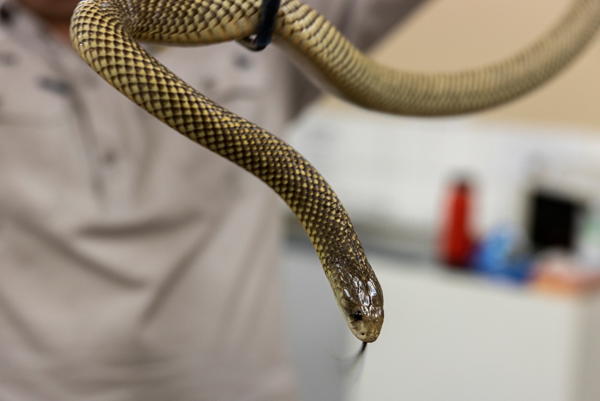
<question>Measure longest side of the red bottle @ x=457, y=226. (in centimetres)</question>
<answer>24.0 centimetres</answer>
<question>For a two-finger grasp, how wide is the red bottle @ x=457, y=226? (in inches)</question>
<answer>3.1 inches</answer>
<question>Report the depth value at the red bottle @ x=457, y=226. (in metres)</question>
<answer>2.829 metres</answer>
